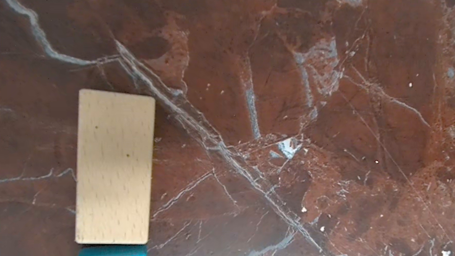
The longest measurement of the bare-wood tan block is around 59 mm.
The width across the bare-wood tan block works out to 29 mm.
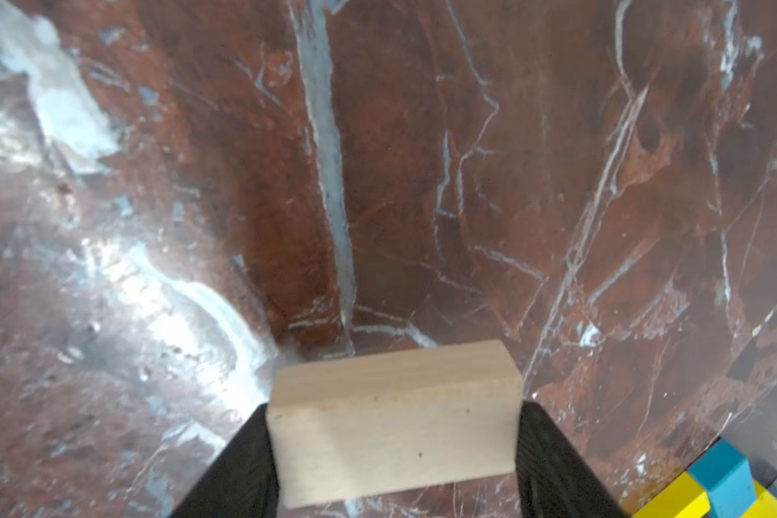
The longest measurement of the plain tan rectangular wooden block @ (393,422) is around 57 mm.
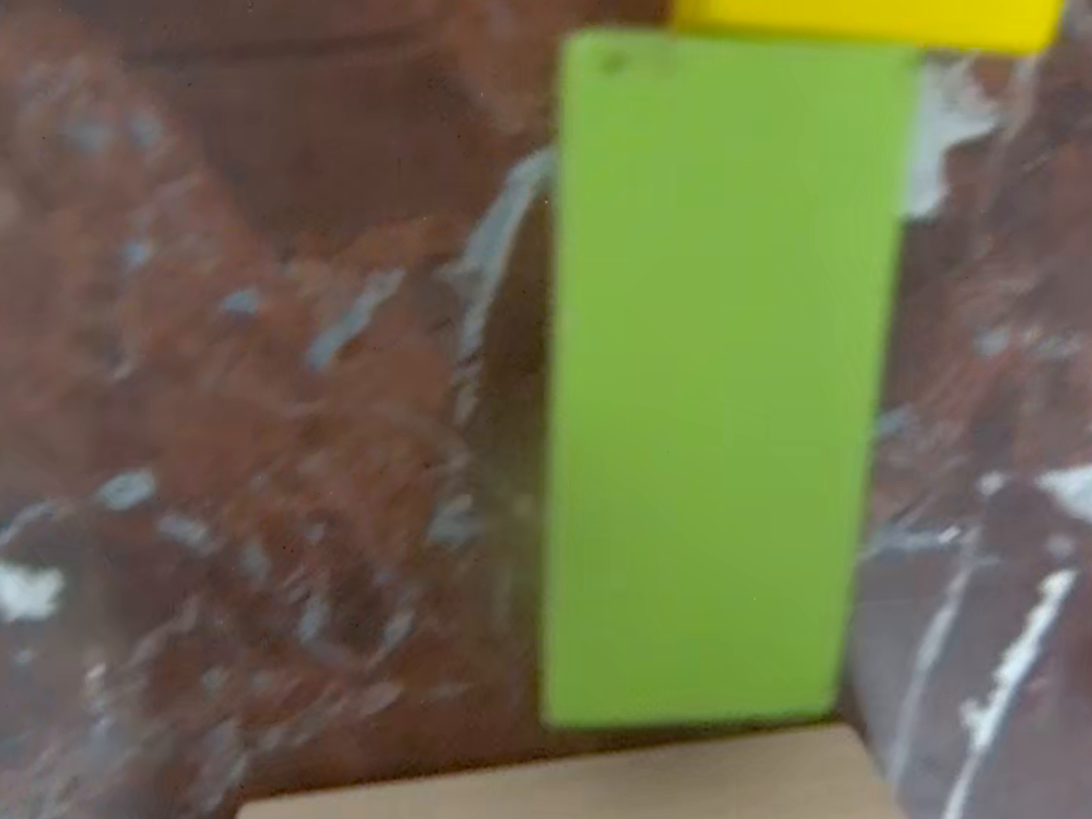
The longest measurement of the green block is around 49 mm.
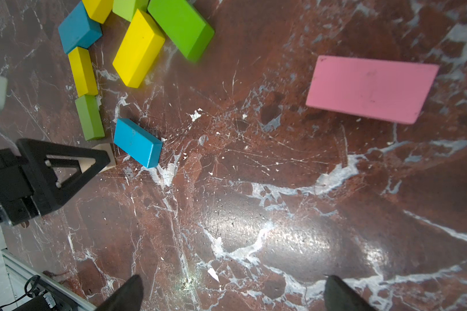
The longest measurement of the yellow wooden block @ (144,37) is around 64 mm.
